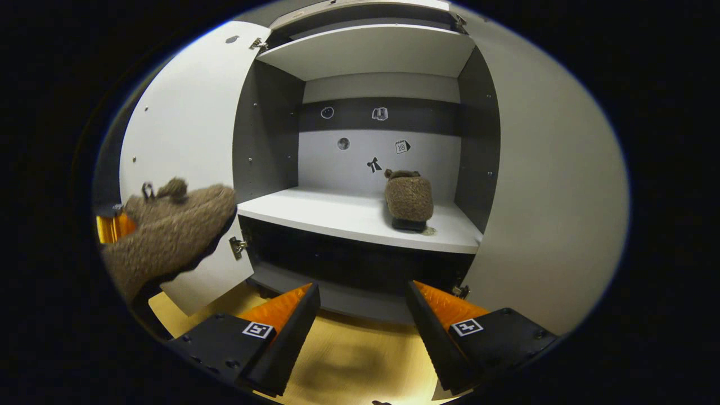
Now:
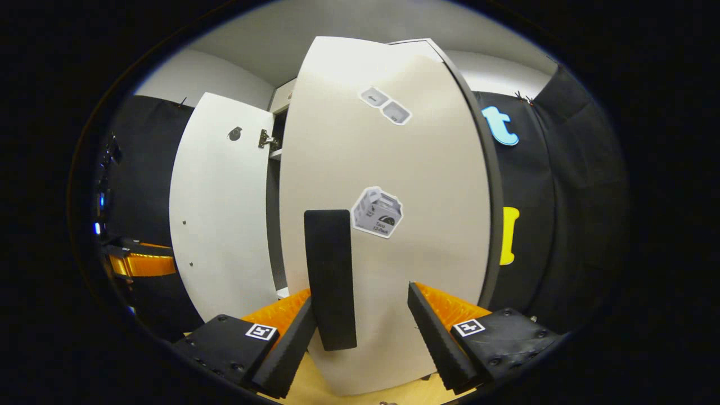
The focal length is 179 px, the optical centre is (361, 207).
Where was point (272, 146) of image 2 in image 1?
[262, 49]
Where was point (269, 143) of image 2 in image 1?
[260, 46]
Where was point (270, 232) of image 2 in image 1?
[240, 125]
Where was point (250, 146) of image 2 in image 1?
[241, 48]
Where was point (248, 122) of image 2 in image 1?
[247, 33]
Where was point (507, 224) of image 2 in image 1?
hidden
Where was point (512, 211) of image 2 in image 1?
hidden
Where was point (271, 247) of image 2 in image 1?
[239, 142]
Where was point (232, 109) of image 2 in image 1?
out of view
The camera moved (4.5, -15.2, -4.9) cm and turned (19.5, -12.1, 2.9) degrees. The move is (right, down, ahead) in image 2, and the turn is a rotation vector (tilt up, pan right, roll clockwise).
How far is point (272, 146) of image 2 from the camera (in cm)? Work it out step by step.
In image 1: (262, 49)
Lens distortion: too large to triangulate
Depth ~ 45.1 cm
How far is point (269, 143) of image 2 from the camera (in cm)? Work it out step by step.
In image 1: (260, 46)
Lens distortion: too large to triangulate
Depth ~ 43.5 cm
